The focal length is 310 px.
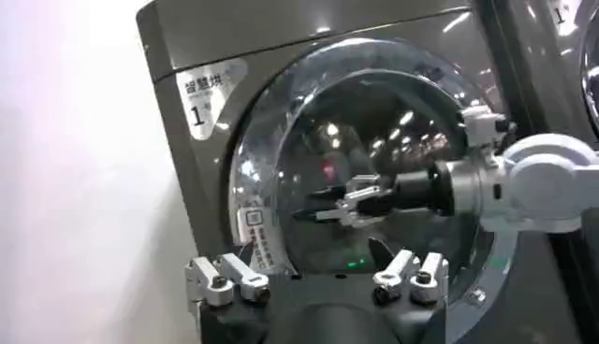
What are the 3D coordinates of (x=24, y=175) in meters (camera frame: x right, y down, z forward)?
(-1.028, 0.011, 1.156)

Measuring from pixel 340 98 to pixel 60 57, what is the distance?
125.0 centimetres

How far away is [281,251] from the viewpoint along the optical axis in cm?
47.9

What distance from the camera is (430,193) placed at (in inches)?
13.91

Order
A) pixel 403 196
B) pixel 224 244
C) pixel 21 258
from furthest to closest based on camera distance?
1. pixel 21 258
2. pixel 224 244
3. pixel 403 196

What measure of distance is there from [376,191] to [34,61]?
1.451 m

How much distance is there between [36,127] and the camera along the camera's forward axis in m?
1.171

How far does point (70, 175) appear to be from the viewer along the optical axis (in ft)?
3.867

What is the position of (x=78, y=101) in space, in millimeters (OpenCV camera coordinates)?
(-859, -278, 1199)

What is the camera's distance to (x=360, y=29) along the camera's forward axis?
585mm

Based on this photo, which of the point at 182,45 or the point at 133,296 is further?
the point at 133,296

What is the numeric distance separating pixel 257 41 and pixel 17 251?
124.9cm

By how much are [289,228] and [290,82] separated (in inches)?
9.43

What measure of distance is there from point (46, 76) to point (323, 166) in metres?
1.272

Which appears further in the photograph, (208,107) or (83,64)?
(83,64)

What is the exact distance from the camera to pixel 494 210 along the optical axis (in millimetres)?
323

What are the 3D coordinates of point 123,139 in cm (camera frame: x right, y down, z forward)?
(-68.9, -12.9, 121.3)

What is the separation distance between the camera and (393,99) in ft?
1.758

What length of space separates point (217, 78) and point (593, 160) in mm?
498

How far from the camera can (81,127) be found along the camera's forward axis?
3.919 feet

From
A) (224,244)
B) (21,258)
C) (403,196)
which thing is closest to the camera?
(403,196)

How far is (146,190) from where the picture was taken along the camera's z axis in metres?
1.214

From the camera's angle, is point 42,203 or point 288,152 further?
point 42,203
